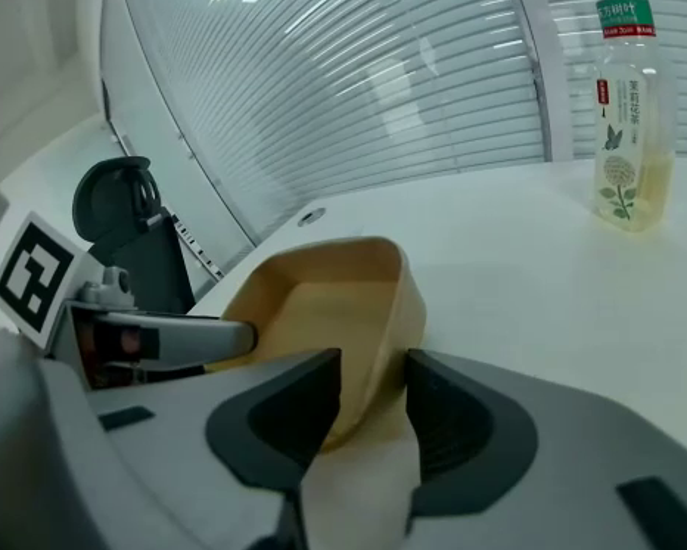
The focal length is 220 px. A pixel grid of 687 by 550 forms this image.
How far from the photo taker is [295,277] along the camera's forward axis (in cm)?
21.1

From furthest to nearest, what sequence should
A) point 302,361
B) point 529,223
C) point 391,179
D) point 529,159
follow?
point 391,179 > point 529,159 > point 529,223 > point 302,361

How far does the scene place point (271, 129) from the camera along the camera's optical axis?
0.488 m

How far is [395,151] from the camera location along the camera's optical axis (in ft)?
1.198

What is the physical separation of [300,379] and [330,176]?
0.493 meters

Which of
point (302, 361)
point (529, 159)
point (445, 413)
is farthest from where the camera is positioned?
point (529, 159)

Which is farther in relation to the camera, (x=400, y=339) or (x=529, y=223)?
(x=529, y=223)

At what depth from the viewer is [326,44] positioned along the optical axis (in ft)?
0.905

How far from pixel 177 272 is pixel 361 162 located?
2.434 ft

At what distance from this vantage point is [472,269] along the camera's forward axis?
17.5 centimetres

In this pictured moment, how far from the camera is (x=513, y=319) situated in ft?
0.418

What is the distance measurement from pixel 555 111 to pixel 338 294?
343 millimetres

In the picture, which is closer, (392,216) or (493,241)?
(493,241)

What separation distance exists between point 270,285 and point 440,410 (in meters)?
0.175

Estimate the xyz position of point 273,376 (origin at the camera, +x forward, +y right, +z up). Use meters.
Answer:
(0.083, -0.027, -0.039)

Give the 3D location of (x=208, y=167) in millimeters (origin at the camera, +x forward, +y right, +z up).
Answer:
(795, -563, 416)

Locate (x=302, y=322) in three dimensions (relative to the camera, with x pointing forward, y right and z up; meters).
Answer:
(0.190, -0.034, -0.040)

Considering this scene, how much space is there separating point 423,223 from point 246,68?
552 millimetres

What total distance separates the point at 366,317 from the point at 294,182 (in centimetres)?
54.0

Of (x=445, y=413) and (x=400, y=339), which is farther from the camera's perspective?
(x=400, y=339)

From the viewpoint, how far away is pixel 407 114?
303 millimetres

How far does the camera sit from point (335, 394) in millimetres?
107

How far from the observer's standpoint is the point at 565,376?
0.086 meters
